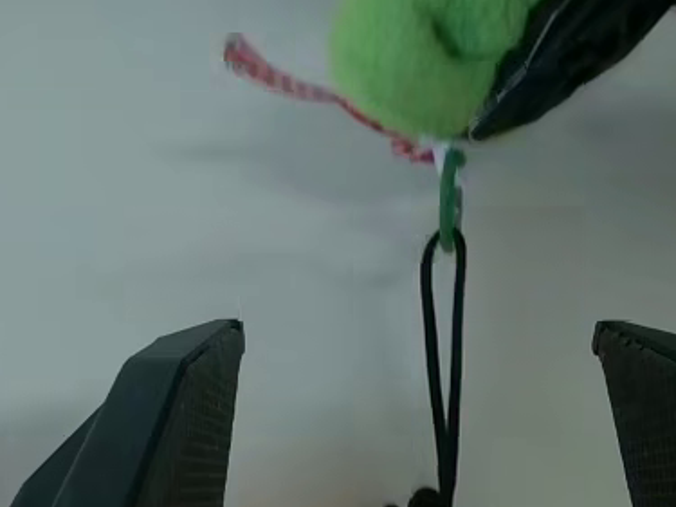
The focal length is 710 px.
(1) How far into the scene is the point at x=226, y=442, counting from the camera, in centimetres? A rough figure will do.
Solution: 10 centimetres
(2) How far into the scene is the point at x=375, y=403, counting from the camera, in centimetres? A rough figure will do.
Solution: 15 centimetres
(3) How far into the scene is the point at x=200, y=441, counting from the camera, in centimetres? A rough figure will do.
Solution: 8 centimetres
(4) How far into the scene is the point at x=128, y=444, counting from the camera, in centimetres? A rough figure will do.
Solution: 7 centimetres
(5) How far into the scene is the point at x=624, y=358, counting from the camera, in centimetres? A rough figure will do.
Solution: 9 centimetres
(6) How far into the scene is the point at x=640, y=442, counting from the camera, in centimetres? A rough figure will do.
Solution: 9 centimetres
